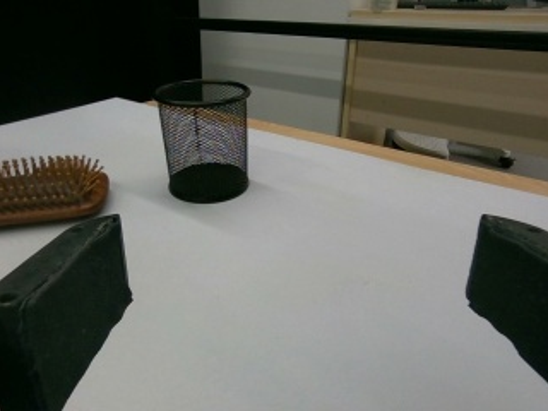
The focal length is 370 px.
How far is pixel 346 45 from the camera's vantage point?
142.9 cm

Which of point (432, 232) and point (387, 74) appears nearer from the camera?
point (432, 232)

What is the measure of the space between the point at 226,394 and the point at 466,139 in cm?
143.3

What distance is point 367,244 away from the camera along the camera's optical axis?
0.30 m

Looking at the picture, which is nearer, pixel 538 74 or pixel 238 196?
pixel 238 196

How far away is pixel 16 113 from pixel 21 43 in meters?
0.24

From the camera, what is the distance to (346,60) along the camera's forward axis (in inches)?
57.36

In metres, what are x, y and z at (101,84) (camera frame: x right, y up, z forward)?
(-0.722, 0.507, 1.534)

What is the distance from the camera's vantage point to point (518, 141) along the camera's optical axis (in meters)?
1.28

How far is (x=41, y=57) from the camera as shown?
1324 mm

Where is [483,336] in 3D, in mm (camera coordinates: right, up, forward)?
(123, -77, 221)

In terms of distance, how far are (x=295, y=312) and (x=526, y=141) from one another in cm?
136.2

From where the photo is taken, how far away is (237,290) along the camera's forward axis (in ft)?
0.82

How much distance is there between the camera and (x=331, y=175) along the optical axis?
412 mm

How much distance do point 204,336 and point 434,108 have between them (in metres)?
1.40

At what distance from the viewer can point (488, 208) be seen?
353mm

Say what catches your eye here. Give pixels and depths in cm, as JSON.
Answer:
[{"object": "hairbrush", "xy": [21, 194], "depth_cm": 31.8}]

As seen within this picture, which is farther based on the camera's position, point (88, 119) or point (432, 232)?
point (88, 119)
